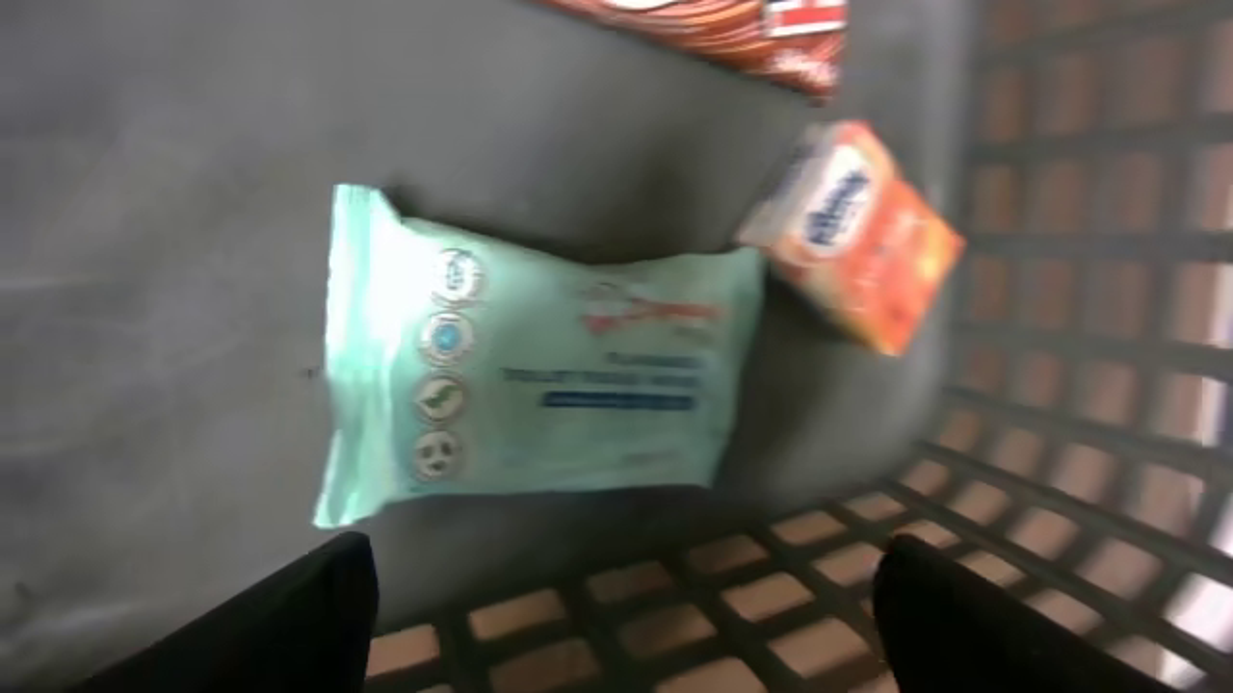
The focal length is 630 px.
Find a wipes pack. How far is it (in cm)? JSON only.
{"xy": [532, 372], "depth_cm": 17.9}
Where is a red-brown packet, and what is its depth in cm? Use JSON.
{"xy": [773, 37], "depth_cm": 19.3}
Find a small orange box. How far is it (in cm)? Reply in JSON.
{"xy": [854, 239], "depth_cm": 20.5}
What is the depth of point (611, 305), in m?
0.189
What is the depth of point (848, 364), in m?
0.248
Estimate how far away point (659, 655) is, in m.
0.168
